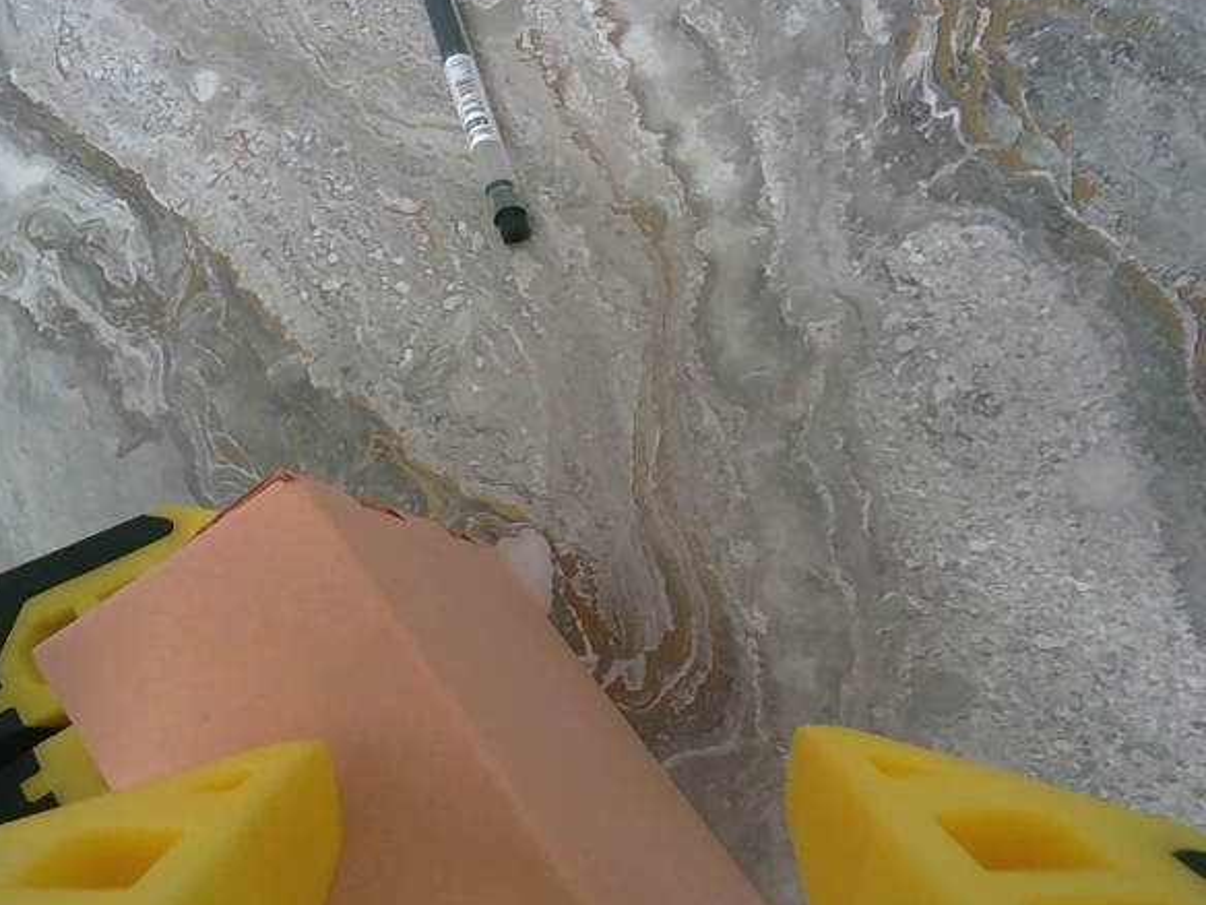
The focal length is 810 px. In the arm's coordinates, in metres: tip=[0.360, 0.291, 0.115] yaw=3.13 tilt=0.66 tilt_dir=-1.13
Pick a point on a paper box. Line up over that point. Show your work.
Paper box: pixel (401, 732)
Where the gripper would land: (692, 672)
Error right in the picture ≈ -0.018 m
Error up in the picture ≈ 0.004 m
Picture right, in the arm's axes = (cos(yaw), sin(yaw)) = (cos(3.13), sin(3.13)) = (-1.000, 0.012)
Picture up, in the arm's axes = (-sin(yaw), cos(yaw)) = (-0.012, -1.000)
Move = error right × picture right + error up × picture up = -0.018 × (-1.000, 0.012) + 0.004 × (-0.012, -1.000) = (0.018, -0.004) m
New position = tip + move = (0.360, 0.291) + (0.018, -0.004) = (0.378, 0.287) m
Length of the move = √(0.018² + (-0.004)²) = 0.018 m
Already lined up (within 0.02 m)? 0.018 < 0.02, so yes
